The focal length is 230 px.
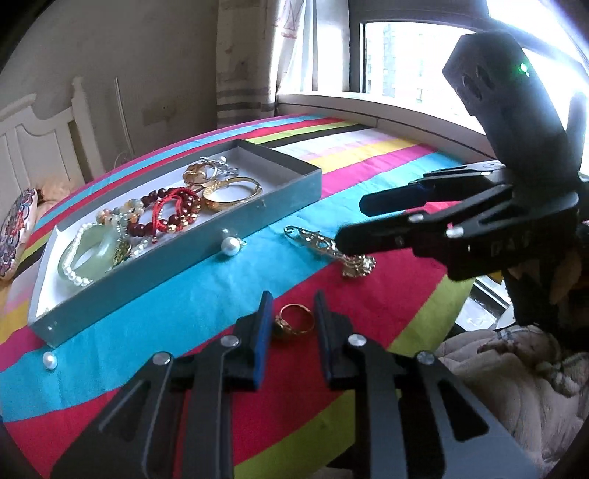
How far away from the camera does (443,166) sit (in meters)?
0.313

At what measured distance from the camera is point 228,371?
6.7 centimetres

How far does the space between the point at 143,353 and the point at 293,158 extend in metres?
0.219

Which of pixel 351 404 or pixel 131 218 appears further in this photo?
pixel 131 218

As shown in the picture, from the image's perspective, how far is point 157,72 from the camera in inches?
27.09

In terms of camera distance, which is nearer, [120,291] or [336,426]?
[336,426]

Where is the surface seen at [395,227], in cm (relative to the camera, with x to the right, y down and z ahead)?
(5.1, -0.7, 10.5)

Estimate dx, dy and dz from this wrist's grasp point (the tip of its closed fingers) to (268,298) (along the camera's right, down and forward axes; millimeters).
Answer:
(-12, -7, -19)

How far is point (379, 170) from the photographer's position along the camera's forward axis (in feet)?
0.910

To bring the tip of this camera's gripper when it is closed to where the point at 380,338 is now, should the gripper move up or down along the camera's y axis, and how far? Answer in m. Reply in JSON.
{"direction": "down", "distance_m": 0.020}

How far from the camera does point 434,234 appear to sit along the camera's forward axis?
90 mm

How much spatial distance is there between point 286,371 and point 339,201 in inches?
6.53

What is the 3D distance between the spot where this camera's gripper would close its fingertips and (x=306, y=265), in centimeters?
3.4

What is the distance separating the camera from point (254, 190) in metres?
0.220

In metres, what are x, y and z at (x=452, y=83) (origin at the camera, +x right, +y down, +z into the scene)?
(0.123, -0.122, 0.109)

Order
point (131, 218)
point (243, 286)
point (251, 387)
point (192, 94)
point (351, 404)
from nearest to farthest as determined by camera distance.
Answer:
point (251, 387) → point (351, 404) → point (243, 286) → point (131, 218) → point (192, 94)

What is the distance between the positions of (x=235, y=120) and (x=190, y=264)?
85.8cm

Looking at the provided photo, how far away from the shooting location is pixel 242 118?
812 mm

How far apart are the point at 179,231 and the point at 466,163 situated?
498mm

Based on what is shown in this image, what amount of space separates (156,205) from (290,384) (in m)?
0.186

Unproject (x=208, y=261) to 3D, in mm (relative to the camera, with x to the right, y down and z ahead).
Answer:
(-62, 14, 159)

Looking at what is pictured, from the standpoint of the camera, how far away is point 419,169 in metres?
0.292

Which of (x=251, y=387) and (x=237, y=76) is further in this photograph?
(x=237, y=76)

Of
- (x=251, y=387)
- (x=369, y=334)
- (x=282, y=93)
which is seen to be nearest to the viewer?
(x=251, y=387)

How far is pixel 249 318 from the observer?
9.4cm

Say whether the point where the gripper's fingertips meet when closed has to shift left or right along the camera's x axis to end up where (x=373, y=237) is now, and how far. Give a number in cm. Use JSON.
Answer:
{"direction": "right", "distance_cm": 4.2}

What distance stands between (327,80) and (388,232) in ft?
3.164
